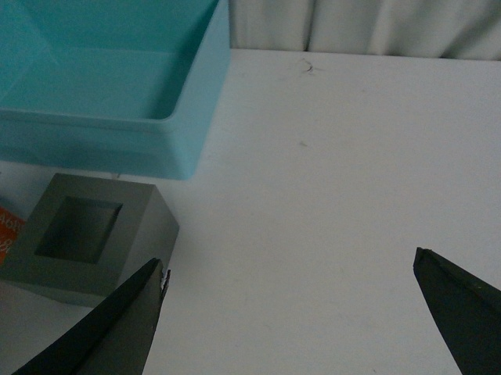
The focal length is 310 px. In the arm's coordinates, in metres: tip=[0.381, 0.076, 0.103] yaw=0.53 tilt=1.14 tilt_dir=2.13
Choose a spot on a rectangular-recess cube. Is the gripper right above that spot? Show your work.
Rectangular-recess cube: pixel (86, 246)
Where the gripper would land: (269, 350)
Offset right in the picture: about -0.136 m
Offset up in the picture: about 0.059 m
Picture right, in the arm's axes = (cos(yaw), sin(yaw)) = (cos(0.53), sin(0.53)) = (0.863, 0.506)
Picture up, in the arm's axes = (-sin(yaw), cos(yaw)) = (-0.506, 0.863)
Move = offset right * picture right + offset up * picture up = -0.136 * (0.863, 0.506) + 0.059 * (-0.506, 0.863) = (-0.147, -0.018) m
Goal = tip + move = (0.381, 0.076) + (-0.147, -0.018) = (0.234, 0.058) m
Length of the move = sqrt((-0.147)^2 + (-0.018)^2) = 0.148 m
Lined up (within 0.02 m)? 0.148 >= 0.02, so no
